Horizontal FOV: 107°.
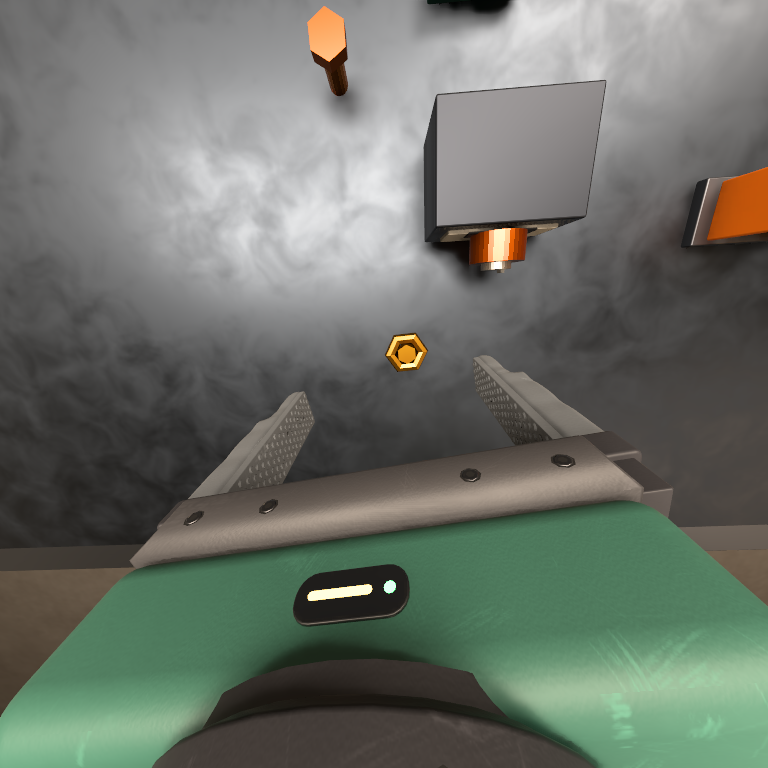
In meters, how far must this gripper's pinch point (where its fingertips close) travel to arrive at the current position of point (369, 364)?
0.220

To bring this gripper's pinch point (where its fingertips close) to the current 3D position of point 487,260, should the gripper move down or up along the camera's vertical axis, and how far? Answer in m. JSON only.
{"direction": "up", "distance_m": 0.129}

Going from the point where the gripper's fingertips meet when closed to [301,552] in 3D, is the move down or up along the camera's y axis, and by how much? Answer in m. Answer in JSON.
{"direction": "down", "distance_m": 0.028}

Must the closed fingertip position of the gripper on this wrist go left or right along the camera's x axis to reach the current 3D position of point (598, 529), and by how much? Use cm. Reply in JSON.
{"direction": "right", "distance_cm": 3.2}

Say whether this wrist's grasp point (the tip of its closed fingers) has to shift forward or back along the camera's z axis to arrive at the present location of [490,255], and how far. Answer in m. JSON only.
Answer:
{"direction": "forward", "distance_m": 0.094}

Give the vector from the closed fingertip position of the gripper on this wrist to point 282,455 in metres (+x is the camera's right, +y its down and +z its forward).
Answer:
(-0.055, 0.031, -0.043)

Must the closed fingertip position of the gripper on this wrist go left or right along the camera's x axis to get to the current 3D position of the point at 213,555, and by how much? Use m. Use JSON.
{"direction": "left", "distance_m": 0.042}

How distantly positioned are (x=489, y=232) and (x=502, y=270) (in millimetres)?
58

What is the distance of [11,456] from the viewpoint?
46.1 cm

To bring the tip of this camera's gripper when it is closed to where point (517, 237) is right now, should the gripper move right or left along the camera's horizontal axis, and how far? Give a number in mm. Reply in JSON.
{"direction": "right", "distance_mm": 126}

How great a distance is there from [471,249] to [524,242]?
0.050 metres

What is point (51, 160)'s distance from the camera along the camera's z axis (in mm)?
329

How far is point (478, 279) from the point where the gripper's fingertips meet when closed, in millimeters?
255

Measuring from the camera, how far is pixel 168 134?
1.047 ft

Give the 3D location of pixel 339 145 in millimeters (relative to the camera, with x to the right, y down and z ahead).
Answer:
(-51, -272, 320)

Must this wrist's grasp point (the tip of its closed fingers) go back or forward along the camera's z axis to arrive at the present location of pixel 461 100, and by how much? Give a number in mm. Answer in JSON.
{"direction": "forward", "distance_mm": 49}

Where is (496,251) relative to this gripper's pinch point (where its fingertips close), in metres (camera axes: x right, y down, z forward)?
(0.107, -0.135, 0.090)

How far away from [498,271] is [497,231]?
0.053 metres

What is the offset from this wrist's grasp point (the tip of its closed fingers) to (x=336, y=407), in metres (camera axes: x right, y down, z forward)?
(-0.076, 0.031, 0.238)

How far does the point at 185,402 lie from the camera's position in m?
0.425
